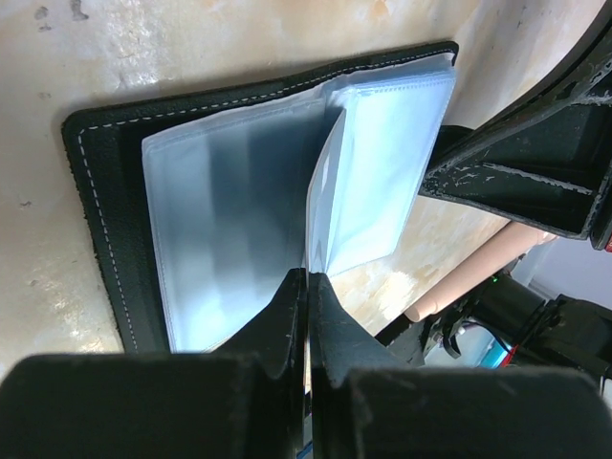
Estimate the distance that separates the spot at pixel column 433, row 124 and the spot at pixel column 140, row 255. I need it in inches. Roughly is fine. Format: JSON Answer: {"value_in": 5}
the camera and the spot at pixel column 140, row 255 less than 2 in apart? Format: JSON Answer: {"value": false}
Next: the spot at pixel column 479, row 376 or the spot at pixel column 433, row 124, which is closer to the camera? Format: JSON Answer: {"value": "spot at pixel column 479, row 376"}
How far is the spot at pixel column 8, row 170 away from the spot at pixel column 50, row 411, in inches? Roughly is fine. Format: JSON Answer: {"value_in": 3}
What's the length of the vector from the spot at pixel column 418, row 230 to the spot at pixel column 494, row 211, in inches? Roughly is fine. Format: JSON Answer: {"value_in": 3}
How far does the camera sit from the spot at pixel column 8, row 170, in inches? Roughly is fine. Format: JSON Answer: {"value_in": 3}
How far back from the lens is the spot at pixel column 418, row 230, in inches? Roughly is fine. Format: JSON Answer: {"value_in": 11}
